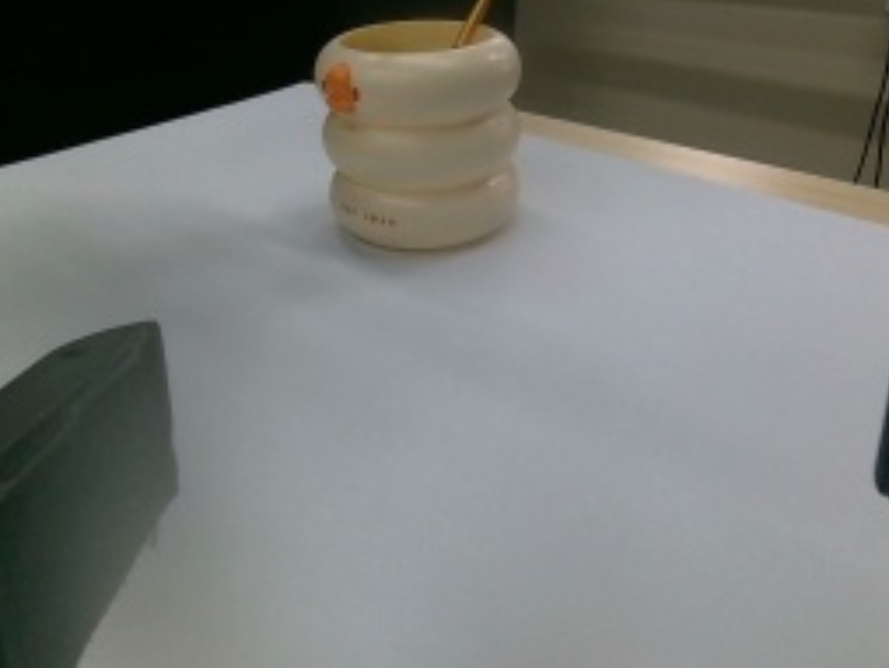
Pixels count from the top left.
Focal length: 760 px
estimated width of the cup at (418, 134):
0.097 metres.
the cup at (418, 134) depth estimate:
0.355 metres.
